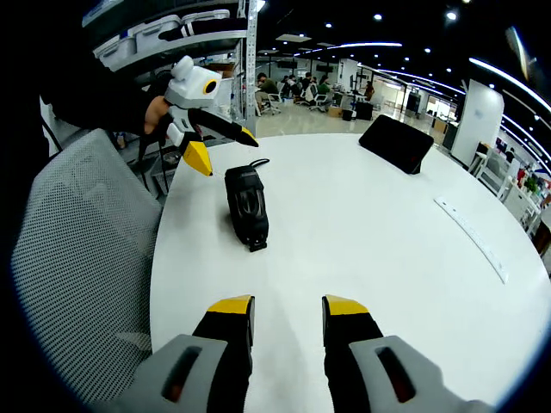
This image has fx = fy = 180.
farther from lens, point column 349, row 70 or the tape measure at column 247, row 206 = point column 349, row 70
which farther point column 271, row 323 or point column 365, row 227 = point column 365, row 227
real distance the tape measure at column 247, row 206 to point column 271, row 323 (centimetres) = 14
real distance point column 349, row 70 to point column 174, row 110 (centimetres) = 641
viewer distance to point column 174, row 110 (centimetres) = 20
